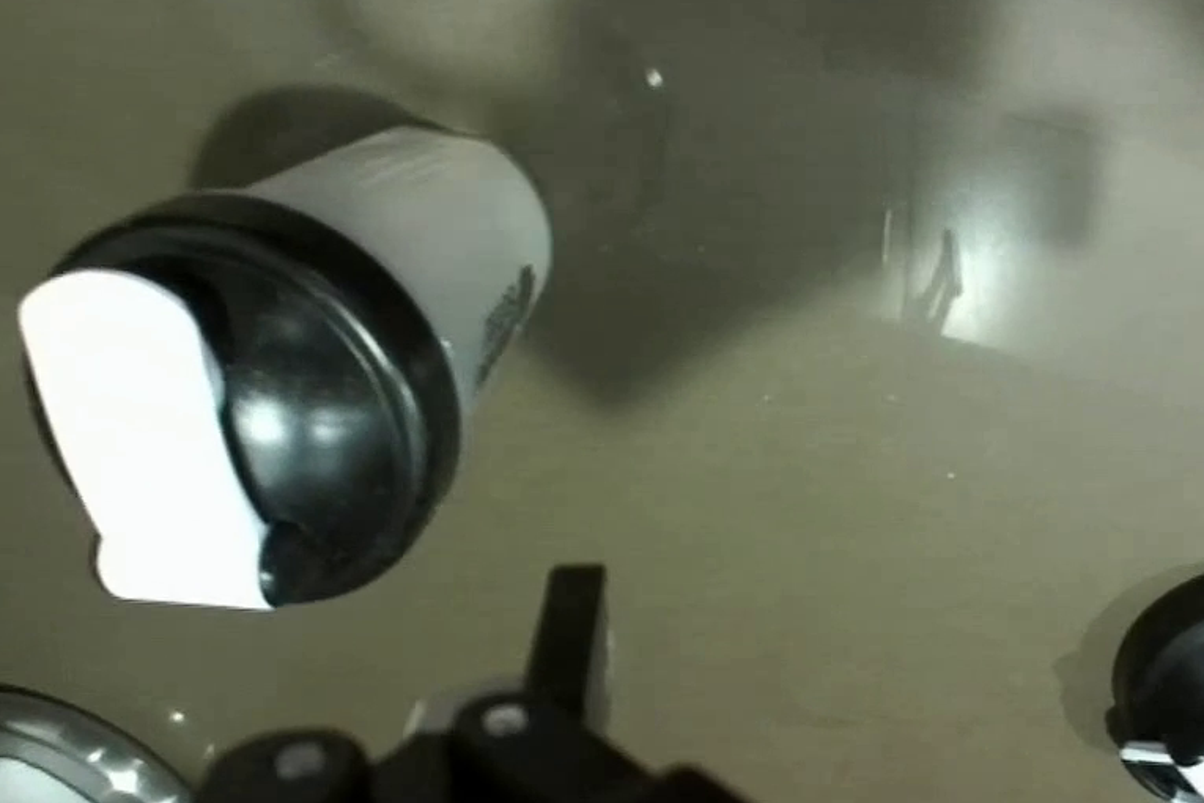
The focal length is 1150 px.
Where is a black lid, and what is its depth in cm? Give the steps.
Location: (317, 331)
Edge pixels: (178, 198), (405, 550)
Span in pixels = √((405 − 178)² + (550 − 198)²) = 419 px
True span ≈ 8.8 cm
Depth = focal length × true span / span in pixels = 1150 × 8.8 / 419 = 24.2 cm
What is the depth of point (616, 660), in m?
0.46
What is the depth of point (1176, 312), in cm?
35.1
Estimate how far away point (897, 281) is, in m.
0.36
